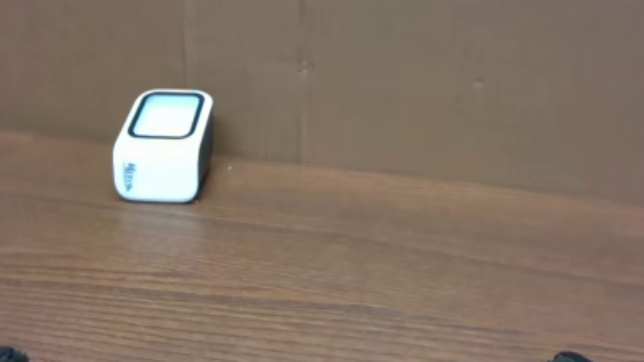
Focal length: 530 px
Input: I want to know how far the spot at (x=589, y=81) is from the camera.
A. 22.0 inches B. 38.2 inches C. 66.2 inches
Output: A.
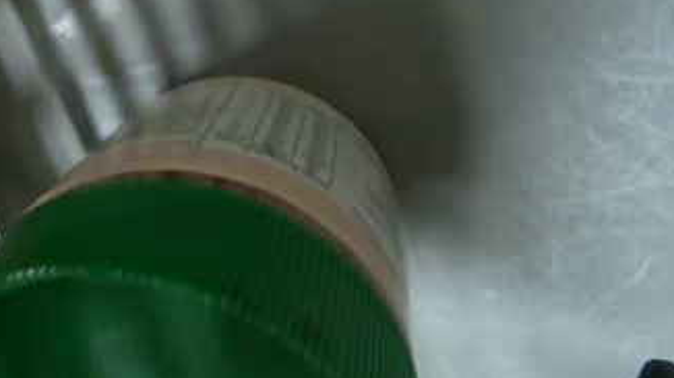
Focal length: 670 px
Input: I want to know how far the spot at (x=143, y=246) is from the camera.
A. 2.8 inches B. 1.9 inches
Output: A.
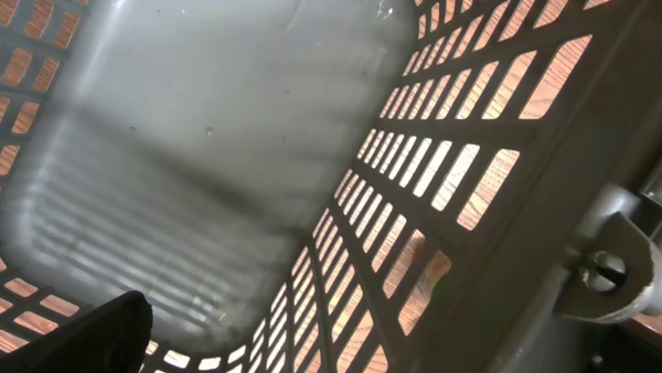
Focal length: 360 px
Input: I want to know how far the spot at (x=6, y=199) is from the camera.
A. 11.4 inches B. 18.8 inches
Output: A.
